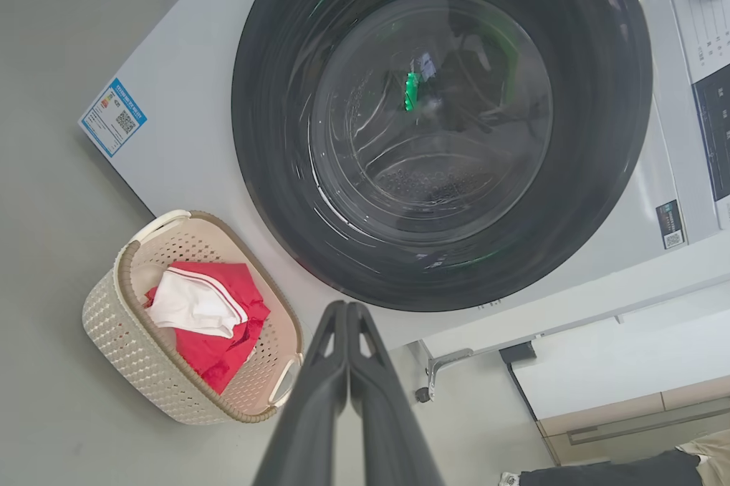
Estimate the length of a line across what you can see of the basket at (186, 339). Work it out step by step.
Real size ≈ 24.3 cm
Edge pixels: (135, 386), (264, 270)
Size in the image = √((264 − 135)² + (386 − 270)²) = 173 px
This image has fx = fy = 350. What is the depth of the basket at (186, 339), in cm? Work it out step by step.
Distance from the camera = focal length × real size / size in the image = 350 × 24.3 / 173 = 49.2 cm
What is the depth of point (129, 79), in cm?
46.8
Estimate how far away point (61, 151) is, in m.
0.495
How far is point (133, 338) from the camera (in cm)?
39.6
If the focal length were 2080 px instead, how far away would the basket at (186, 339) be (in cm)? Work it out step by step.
Distance from the camera = focal length × real size / size in the image = 2080 × 24.3 / 173 = 292.2 cm
